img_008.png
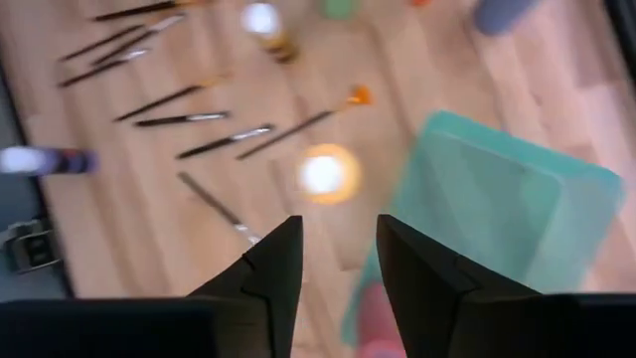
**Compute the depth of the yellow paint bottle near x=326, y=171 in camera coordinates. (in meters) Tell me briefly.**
0.228 meters.

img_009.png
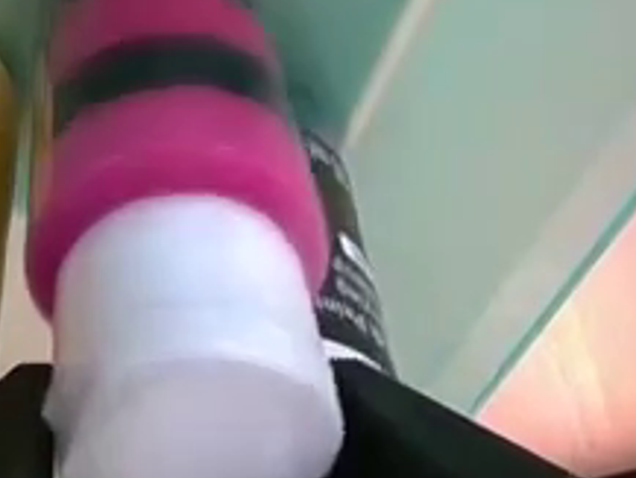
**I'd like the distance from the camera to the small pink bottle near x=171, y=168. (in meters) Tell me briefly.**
About 0.095 meters.

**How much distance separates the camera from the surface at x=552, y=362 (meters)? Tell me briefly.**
Somewhere near 0.257 meters.

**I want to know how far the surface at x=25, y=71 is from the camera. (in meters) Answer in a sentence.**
I'd say 0.171 meters.

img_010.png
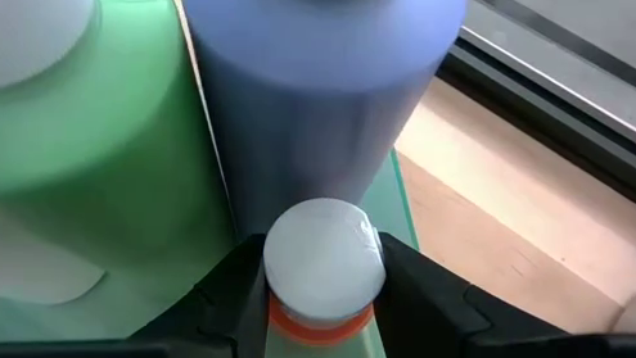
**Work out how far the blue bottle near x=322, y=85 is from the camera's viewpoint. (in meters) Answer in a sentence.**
Its depth is about 0.059 meters.

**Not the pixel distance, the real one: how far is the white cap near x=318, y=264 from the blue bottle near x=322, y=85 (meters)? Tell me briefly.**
About 0.041 meters, straight-line.

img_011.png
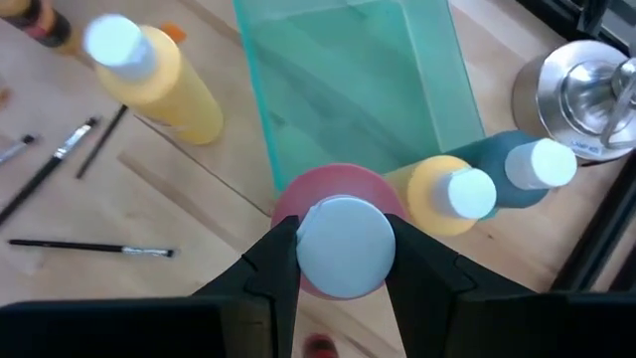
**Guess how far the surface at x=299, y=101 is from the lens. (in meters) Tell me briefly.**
About 0.335 meters from the camera.

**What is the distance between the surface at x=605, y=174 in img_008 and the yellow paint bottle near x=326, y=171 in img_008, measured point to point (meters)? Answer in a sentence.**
The distance is about 0.329 meters.

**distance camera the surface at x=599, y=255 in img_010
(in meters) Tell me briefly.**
Looks like 0.205 meters.

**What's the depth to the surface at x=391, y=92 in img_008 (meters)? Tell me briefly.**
Approximately 0.379 meters.

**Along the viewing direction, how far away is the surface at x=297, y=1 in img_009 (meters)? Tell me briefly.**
Maybe 0.173 meters.

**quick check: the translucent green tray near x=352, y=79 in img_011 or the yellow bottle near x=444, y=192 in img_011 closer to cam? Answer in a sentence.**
The yellow bottle is closest.

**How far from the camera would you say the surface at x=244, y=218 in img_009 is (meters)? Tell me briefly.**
About 0.096 meters from the camera.

